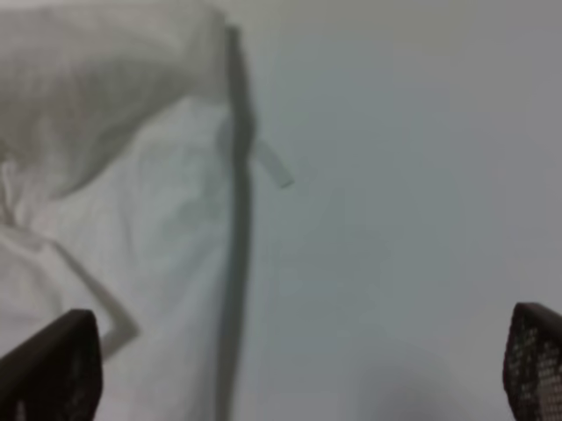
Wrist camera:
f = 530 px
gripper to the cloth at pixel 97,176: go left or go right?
Left.
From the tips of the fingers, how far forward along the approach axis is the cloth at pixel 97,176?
Roughly 6.3 inches.
